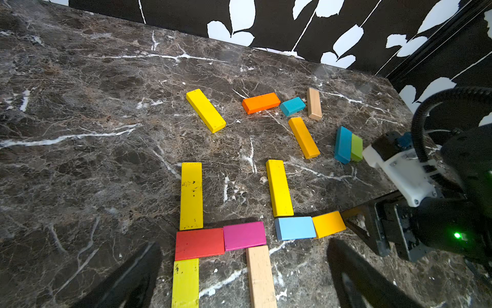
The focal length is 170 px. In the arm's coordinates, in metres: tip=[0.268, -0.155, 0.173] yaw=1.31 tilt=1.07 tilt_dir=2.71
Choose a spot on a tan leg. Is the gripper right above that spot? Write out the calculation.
Tan leg: pixel (260, 277)
Going straight down, the gripper lands at: (205, 260)
Error right in the picture ≈ 0.070 m
Error up in the picture ≈ -0.018 m
Picture right, in the arm's axes = (cos(yaw), sin(yaw)) = (cos(1.31), sin(1.31)) = (0.258, 0.966)
Picture up, in the arm's axes = (-sin(yaw), cos(yaw)) = (-0.966, 0.258)
Move = error right · picture right + error up · picture up = 0.070 · (0.258, 0.966) + (-0.018) · (-0.966, 0.258) = (0.035, 0.063) m
Goal = tip + move = (0.268, -0.155) + (0.035, 0.063) = (0.303, -0.092) m
Length of the move = √(0.035² + 0.063²) = 0.072 m
Lined up (within 0.02 m)? 0.072 ≥ 0.02, so no
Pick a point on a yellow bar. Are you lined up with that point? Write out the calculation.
Yellow bar: pixel (191, 195)
Going straight down, the gripper lands at: (205, 260)
Error right in the picture ≈ -0.030 m
Error up in the picture ≈ 0.072 m
Picture right, in the arm's axes = (cos(yaw), sin(yaw)) = (cos(1.31), sin(1.31)) = (0.258, 0.966)
Picture up, in the arm's axes = (-sin(yaw), cos(yaw)) = (-0.966, 0.258)
Move = error right · picture right + error up · picture up = -0.030 · (0.258, 0.966) + 0.072 · (-0.966, 0.258) = (-0.077, -0.010) m
Goal = tip + move = (0.268, -0.155) + (-0.077, -0.010) = (0.191, -0.165) m
Length of the move = √((-0.077)² + (-0.010)²) = 0.078 m
Lined up (within 0.02 m)? 0.078 ≥ 0.02, so no
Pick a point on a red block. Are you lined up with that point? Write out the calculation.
Red block: pixel (199, 244)
Going straight down, the gripper lands at: (205, 260)
Error right in the picture ≈ -0.011 m
Error up in the picture ≈ 0.016 m
Picture right, in the arm's axes = (cos(yaw), sin(yaw)) = (cos(1.31), sin(1.31)) = (0.258, 0.966)
Picture up, in the arm's axes = (-sin(yaw), cos(yaw)) = (-0.966, 0.258)
Move = error right · picture right + error up · picture up = -0.011 · (0.258, 0.966) + 0.016 · (-0.966, 0.258) = (-0.018, -0.006) m
Goal = tip + move = (0.268, -0.155) + (-0.018, -0.006) = (0.250, -0.161) m
Length of the move = √((-0.018)² + (-0.006)²) = 0.019 m
Lined up (within 0.02 m)? 0.019 < 0.02, so yes
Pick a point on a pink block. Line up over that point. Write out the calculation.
Pink block: pixel (244, 236)
Going straight down, the gripper lands at: (205, 260)
Error right in the picture ≈ 0.048 m
Error up in the picture ≈ 0.026 m
Picture right, in the arm's axes = (cos(yaw), sin(yaw)) = (cos(1.31), sin(1.31)) = (0.258, 0.966)
Picture up, in the arm's axes = (-sin(yaw), cos(yaw)) = (-0.966, 0.258)
Move = error right · picture right + error up · picture up = 0.048 · (0.258, 0.966) + 0.026 · (-0.966, 0.258) = (-0.013, 0.053) m
Goal = tip + move = (0.268, -0.155) + (-0.013, 0.053) = (0.255, -0.102) m
Length of the move = √((-0.013)² + 0.053²) = 0.055 m
Lined up before the move (within 0.02 m)? 0.055 ≥ 0.02, so no
